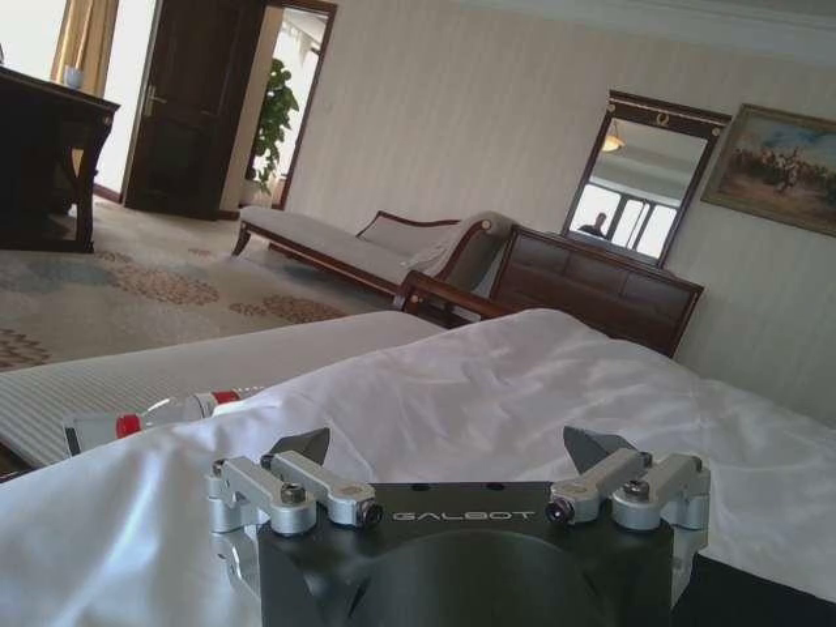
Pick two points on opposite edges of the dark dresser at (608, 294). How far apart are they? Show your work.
Actual size ≈ 111.8 cm
Edges: (504, 260), (687, 321)
Size in the image = √((687 - 504)² + (321 - 260)²) = 193 px
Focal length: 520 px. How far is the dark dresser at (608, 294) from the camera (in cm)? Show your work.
Depth = focal length · actual size / size in the image = 520 · 111.8 / 193 = 301.2 cm
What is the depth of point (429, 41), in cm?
383.6
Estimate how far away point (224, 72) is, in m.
4.37
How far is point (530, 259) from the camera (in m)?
3.21
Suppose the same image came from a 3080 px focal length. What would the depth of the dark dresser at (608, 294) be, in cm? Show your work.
Depth = focal length · actual size / size in the image = 3080 · 111.8 / 193 = 1784.2 cm
